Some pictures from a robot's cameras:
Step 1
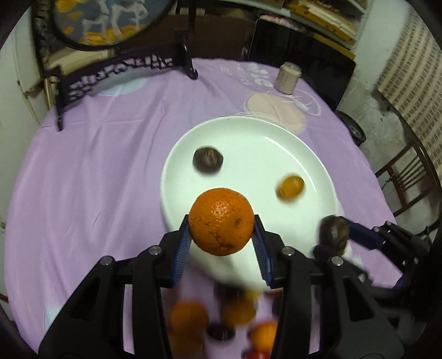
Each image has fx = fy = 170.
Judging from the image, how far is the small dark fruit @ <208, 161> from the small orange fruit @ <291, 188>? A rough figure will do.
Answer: Straight-line distance, the small dark fruit @ <208, 161> to the small orange fruit @ <291, 188>: 12 centimetres.
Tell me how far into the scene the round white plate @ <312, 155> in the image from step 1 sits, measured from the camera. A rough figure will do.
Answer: The round white plate @ <312, 155> in the image from step 1 lies at roughly 26 centimetres from the camera.
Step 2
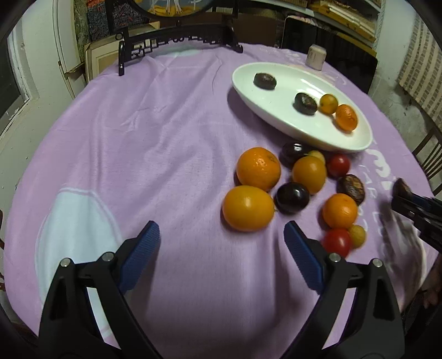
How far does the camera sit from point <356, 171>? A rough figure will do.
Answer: The camera sees point <356, 171> at a depth of 18 centimetres.
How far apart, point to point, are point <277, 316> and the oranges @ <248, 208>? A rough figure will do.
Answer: Taking depth into account, point <277, 316> and the oranges @ <248, 208> are 9 centimetres apart.
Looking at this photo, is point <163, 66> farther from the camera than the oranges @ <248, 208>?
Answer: Yes
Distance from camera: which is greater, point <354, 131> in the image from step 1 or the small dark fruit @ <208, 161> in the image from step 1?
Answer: Of point <354, 131> in the image from step 1 and the small dark fruit @ <208, 161> in the image from step 1, the more distant from the viewpoint is point <354, 131> in the image from step 1.
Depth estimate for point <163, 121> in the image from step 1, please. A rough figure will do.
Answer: The depth at point <163, 121> in the image from step 1 is 29 centimetres.
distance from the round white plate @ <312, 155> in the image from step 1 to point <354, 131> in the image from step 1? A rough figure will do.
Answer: The round white plate @ <312, 155> in the image from step 1 and point <354, 131> in the image from step 1 sit about 123 centimetres from each other.
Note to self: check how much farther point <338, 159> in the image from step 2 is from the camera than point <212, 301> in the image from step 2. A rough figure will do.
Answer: The depth offset of point <338, 159> in the image from step 2 relative to point <212, 301> in the image from step 2 is 6 centimetres.
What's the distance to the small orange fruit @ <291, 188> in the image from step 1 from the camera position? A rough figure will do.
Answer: The distance between the lens and the small orange fruit @ <291, 188> in the image from step 1 is 22 centimetres.
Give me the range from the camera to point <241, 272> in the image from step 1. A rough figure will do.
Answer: The estimated depth of point <241, 272> in the image from step 1 from the camera is 16 centimetres.
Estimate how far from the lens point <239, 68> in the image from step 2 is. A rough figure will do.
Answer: Along the camera's viewing axis, point <239, 68> in the image from step 2 is 25 centimetres out.
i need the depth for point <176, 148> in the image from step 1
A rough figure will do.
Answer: The estimated depth of point <176, 148> in the image from step 1 from the camera is 22 centimetres.
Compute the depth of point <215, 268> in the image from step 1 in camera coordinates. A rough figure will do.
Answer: Point <215, 268> in the image from step 1 appears at a camera distance of 15 centimetres.
